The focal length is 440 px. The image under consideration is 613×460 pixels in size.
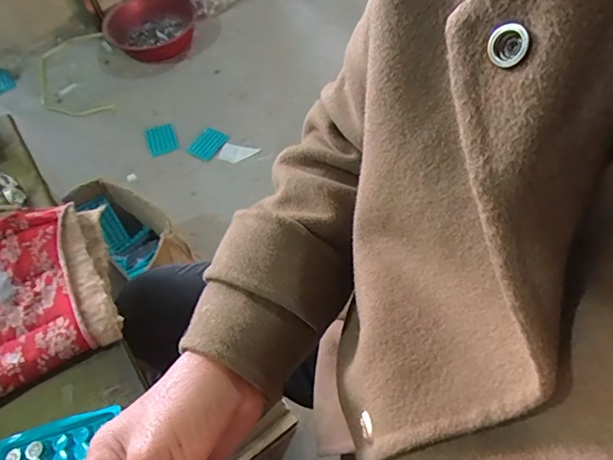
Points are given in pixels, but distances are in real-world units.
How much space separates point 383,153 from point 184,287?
0.32 metres

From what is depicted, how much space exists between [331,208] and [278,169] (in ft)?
0.20

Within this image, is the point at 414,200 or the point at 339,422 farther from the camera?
the point at 339,422

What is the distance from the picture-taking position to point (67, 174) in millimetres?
1404

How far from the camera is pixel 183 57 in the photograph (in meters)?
1.63

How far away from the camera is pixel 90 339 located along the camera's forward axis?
14.07 inches

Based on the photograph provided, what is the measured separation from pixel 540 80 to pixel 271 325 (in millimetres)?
191

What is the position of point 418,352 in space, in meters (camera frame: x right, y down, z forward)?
(0.054, 0.060, 0.215)

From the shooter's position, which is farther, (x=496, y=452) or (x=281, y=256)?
(x=281, y=256)

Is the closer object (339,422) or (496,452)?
(496,452)

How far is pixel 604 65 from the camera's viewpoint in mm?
115

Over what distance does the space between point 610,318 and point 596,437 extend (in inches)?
2.26

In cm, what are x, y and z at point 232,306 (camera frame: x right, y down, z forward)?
(-4.3, 4.5, 25.9)

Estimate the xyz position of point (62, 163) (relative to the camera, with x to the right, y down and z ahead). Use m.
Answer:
(-0.773, -0.210, 1.402)

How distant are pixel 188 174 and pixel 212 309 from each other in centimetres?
116.4

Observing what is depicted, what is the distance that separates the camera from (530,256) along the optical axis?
13.4 cm

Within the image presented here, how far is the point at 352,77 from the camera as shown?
10.96 inches

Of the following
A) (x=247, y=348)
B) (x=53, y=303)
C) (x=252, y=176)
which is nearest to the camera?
(x=247, y=348)

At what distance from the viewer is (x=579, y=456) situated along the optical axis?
17.0 centimetres

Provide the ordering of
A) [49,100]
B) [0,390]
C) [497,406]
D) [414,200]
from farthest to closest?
[49,100], [0,390], [414,200], [497,406]

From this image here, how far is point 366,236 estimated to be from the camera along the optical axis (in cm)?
26.6

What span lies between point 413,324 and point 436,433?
0.05 meters

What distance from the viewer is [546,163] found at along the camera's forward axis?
0.12 m
